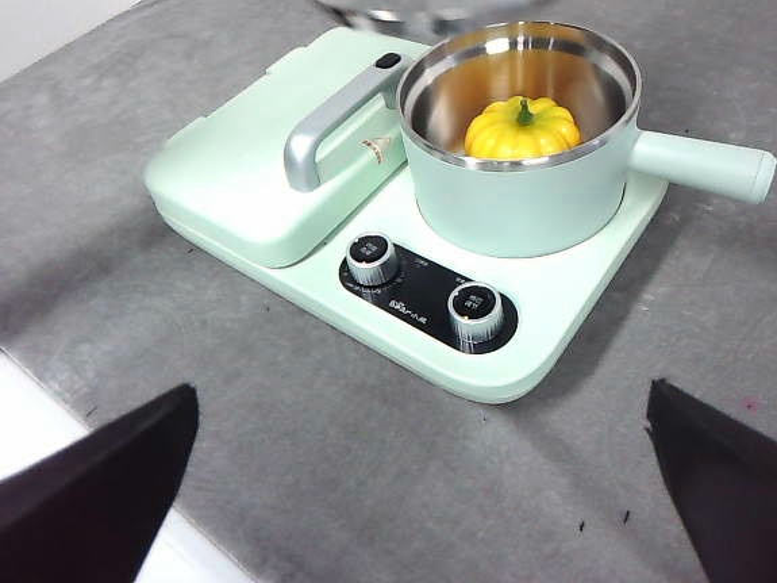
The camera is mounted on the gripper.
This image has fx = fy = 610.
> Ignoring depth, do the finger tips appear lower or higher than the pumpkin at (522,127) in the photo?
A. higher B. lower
B.
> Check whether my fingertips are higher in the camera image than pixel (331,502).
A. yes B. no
A.
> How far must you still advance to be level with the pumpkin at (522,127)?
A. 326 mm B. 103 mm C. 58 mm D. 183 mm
A.
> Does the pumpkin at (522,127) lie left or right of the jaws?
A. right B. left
A.
